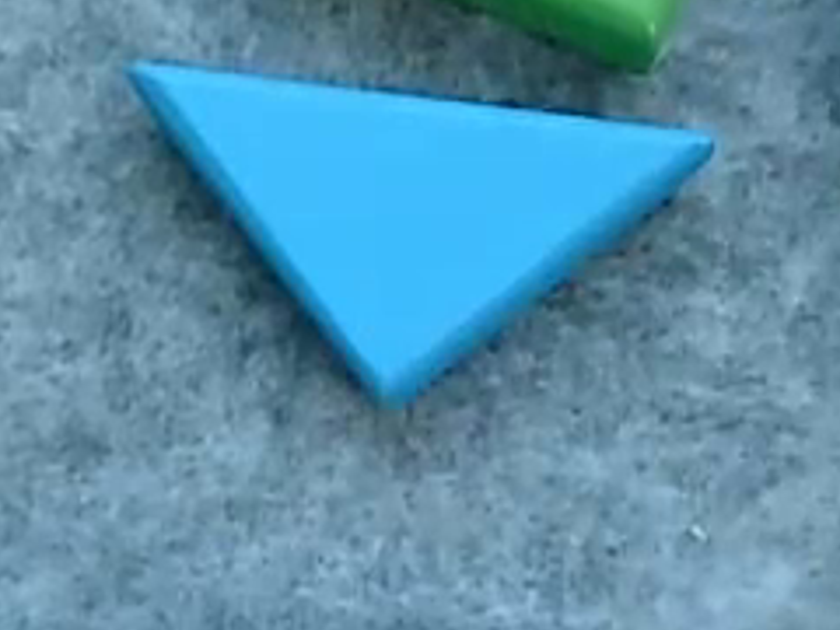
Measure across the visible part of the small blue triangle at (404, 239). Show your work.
True size ≈ 2.4 cm
Edges: (384, 400), (423, 95)
Apparent size = √((423 − 384)² + (400 − 95)²) = 307 px
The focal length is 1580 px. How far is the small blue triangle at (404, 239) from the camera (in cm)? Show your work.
Depth = focal length × true size / apparent size = 1580 × 2.4 / 307 = 12.4 cm
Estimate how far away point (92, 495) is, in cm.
12.8
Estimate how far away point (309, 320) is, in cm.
12.9
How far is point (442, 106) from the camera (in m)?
0.122
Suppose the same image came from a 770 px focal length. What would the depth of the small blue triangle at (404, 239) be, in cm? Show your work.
Depth = focal length × true size / apparent size = 770 × 2.4 / 307 = 6.0 cm
